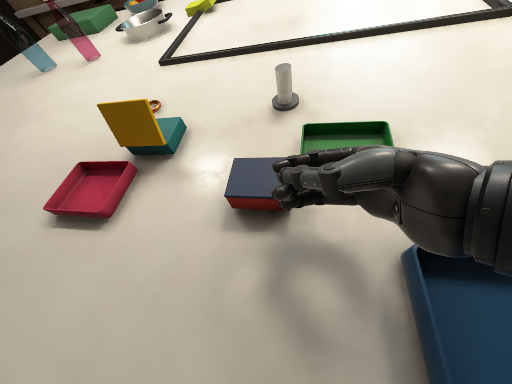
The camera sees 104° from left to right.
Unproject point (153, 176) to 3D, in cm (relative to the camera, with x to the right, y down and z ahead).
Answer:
(-19.4, -2.9, 37.8)

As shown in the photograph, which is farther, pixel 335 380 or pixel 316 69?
pixel 316 69

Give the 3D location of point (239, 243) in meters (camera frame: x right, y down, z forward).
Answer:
(-0.023, 0.071, 0.275)

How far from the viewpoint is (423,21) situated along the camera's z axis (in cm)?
46.7

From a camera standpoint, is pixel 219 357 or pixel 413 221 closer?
pixel 413 221

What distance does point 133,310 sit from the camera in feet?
0.831

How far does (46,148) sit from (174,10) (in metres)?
0.919

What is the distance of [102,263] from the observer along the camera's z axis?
29.8cm

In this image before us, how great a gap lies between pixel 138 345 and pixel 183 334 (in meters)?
0.055

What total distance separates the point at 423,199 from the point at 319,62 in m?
0.481

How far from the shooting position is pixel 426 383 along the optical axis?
17.4cm

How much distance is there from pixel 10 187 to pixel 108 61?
583 millimetres

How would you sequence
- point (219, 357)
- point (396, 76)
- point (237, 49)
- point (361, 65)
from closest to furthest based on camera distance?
point (219, 357)
point (396, 76)
point (361, 65)
point (237, 49)

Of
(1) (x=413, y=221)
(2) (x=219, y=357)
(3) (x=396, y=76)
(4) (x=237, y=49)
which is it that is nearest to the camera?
(1) (x=413, y=221)

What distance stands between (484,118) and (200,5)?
103.0 cm

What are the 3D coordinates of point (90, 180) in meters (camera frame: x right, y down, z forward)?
(-0.332, -0.023, 0.401)

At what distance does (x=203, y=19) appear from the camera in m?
0.821

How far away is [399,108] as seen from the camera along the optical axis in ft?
1.162

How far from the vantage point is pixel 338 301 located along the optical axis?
0.218m

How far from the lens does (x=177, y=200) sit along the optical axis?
1.102ft

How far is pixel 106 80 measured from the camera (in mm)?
668

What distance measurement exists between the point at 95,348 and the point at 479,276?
431 mm

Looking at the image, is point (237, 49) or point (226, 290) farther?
point (237, 49)
